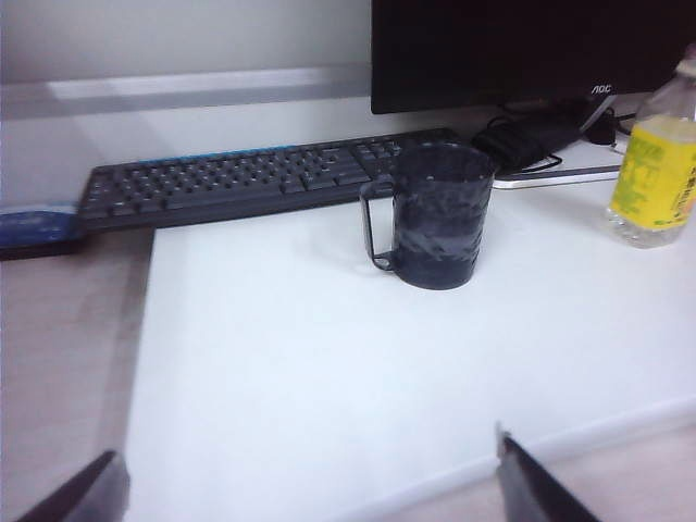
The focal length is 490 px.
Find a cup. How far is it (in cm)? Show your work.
Position in the image: (448, 241)
Endpoints: (405, 281), (437, 142)
Span in pixels = √((437 − 405)² + (281 − 142)²) = 143 px
Real span ≈ 11.8 cm
Distance = focal length × real span / span in pixels = 490 × 11.8 / 143 = 40.4 cm
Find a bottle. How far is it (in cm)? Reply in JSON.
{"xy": [654, 198], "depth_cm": 43.1}
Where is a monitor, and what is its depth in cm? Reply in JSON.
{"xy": [443, 53], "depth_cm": 50.7}
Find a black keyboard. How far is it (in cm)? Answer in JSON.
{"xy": [243, 184], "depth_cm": 51.1}
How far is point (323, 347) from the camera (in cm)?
34.7
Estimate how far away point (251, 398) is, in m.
0.309
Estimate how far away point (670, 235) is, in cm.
45.2
